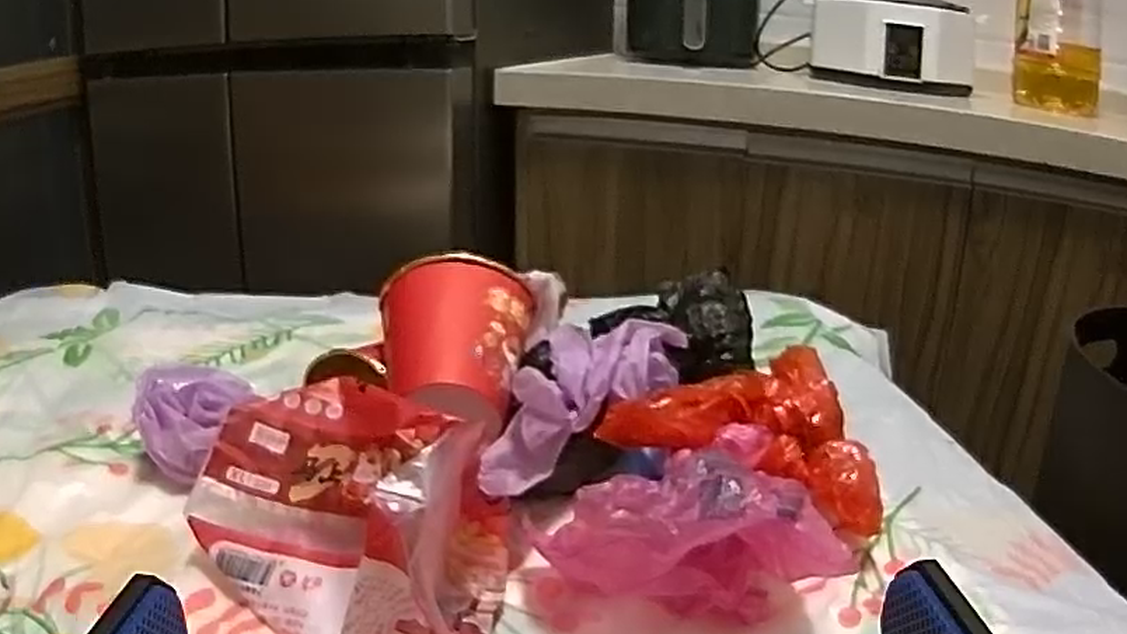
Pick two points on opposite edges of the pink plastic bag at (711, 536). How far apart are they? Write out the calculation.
Actual size ~ 10.7 cm
Opposite edges: (575, 501), (846, 572)
Size in the image = sqrt((846 - 575)**2 + (572 - 501)**2) = 280 px
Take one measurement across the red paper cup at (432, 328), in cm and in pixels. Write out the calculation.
Actual size ~ 7.2 cm
Opposite edges: (382, 315), (520, 352)
Size in the image = sqrt((520 - 382)**2 + (352 - 315)**2) = 143 px
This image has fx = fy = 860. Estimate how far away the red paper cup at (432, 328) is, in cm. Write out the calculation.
Depth = focal length * actual size / size in the image = 860 * 7.2 / 143 = 43.3 cm
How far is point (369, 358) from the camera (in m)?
0.43
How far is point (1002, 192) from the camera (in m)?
0.93
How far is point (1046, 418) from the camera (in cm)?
100.3
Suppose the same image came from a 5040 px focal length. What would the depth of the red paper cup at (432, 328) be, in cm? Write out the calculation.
Depth = focal length * actual size / size in the image = 5040 * 7.2 / 143 = 253.8 cm
